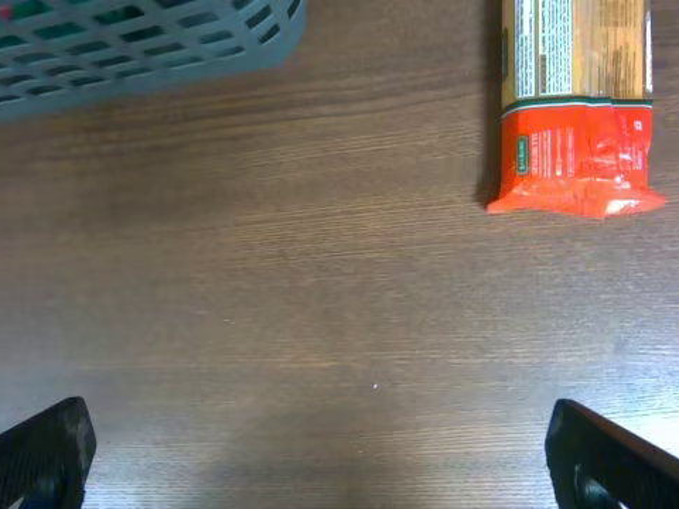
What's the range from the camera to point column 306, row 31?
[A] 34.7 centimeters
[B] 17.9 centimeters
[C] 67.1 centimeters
A

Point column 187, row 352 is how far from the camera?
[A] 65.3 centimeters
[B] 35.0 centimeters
B

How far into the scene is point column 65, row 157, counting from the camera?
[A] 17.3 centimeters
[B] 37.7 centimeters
B

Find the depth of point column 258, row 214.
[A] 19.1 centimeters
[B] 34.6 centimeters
B

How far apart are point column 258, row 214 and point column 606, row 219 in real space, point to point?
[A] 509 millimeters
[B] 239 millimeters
B

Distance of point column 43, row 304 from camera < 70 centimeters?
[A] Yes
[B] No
A

